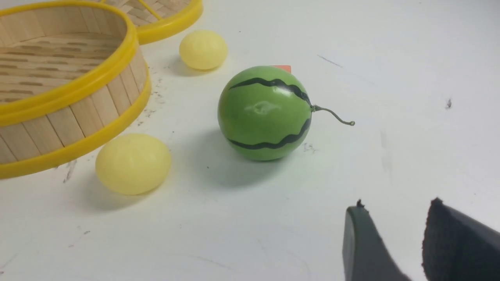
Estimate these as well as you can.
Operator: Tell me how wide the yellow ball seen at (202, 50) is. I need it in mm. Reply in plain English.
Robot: Something like 54 mm.
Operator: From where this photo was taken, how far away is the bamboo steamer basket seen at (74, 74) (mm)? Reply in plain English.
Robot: Roughly 363 mm from the viewpoint.
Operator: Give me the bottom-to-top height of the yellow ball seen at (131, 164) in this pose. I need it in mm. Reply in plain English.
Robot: It stands 39 mm high.
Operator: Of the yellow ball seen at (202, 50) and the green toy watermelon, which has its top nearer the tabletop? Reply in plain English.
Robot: The yellow ball is less tall.
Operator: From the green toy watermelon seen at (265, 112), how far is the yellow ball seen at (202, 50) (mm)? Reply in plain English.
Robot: I'd say 177 mm.
